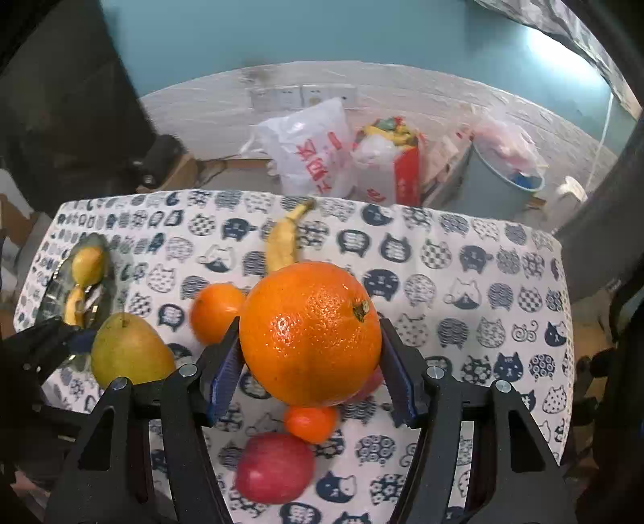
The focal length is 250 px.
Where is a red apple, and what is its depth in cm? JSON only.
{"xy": [276, 466], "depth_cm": 13.5}
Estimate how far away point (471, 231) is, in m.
0.26
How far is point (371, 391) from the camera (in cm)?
18.5
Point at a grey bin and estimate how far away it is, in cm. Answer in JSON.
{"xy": [486, 195], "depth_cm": 52.9}
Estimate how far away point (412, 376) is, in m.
0.07
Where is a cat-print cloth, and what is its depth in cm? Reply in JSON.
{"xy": [475, 293], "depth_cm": 24.4}
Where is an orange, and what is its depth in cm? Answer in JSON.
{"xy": [309, 328], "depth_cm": 8.2}
